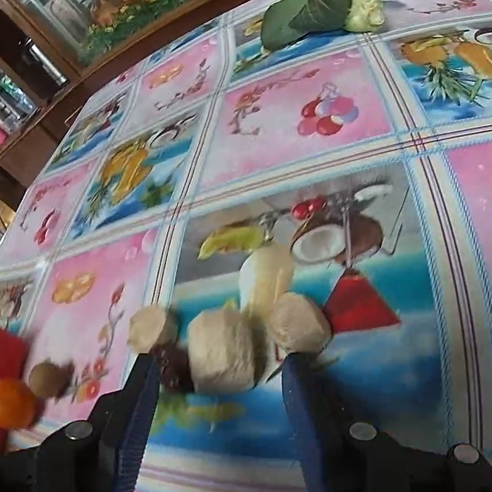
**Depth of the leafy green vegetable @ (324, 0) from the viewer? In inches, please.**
8.8

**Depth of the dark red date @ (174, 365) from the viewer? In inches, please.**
5.8

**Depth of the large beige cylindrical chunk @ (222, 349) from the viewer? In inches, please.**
4.9

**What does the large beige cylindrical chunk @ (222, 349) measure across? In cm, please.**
2.5

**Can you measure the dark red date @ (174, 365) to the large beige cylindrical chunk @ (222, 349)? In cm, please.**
3.5

